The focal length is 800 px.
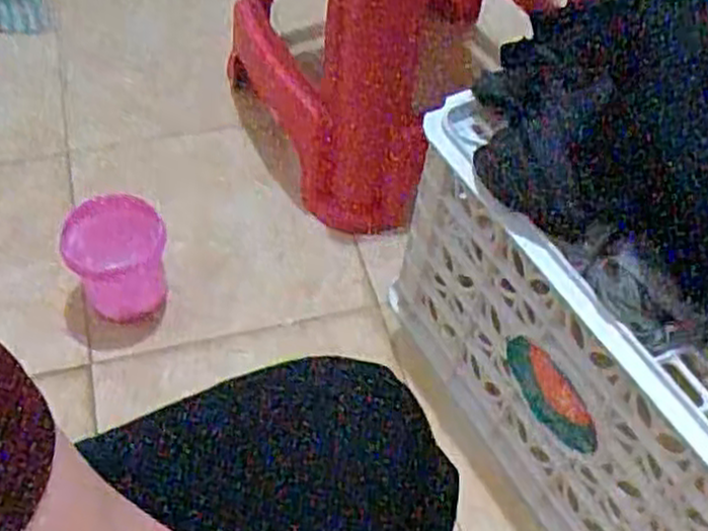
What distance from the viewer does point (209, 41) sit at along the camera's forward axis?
1.04 metres

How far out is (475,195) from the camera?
650 millimetres

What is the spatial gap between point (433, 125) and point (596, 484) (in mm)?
333

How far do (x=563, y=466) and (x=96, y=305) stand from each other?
516 millimetres

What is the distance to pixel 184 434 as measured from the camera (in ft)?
1.31

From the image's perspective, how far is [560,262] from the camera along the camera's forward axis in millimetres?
593

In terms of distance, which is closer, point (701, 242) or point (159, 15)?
point (701, 242)

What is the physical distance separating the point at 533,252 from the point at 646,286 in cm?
8.7

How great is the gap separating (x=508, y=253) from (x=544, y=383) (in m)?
0.12

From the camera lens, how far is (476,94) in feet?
2.17

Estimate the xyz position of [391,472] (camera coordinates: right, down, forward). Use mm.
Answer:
(19, 107, 414)

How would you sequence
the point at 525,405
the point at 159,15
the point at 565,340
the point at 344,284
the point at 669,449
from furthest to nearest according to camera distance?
1. the point at 159,15
2. the point at 344,284
3. the point at 525,405
4. the point at 565,340
5. the point at 669,449

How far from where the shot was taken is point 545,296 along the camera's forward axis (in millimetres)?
633

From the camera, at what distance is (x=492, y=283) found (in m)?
0.69

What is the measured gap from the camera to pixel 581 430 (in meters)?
0.66

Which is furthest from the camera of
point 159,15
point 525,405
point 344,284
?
point 159,15

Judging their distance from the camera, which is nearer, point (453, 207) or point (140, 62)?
point (453, 207)

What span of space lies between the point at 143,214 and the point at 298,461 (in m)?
0.52

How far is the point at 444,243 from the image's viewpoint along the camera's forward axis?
2.582ft

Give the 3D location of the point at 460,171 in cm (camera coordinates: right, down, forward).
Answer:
(8.8, -7.8, 65.6)

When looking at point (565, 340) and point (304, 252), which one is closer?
point (565, 340)

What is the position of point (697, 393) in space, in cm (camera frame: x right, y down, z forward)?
(23.5, 8.8, 54.1)

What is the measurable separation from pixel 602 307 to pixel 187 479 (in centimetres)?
31.9
